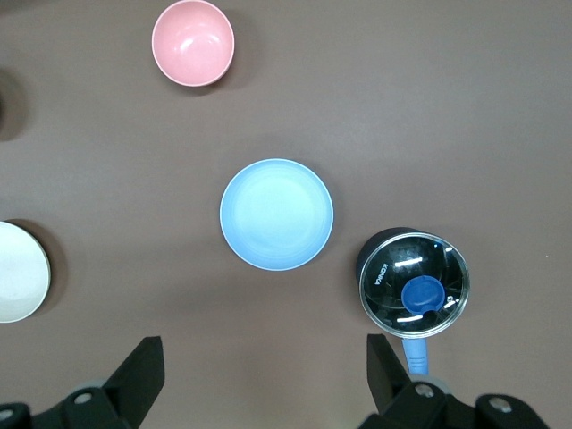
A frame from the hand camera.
### Wider than 20 inches? I mean the blue plate @ column 277, row 209.
Options: No | Yes
No

### What's the length of the vector from the blue plate @ column 277, row 209 to the pink plate @ column 193, row 36?
Options: 7.1 inches | 3.7 inches | 13.3 inches | 25.1 inches
13.3 inches

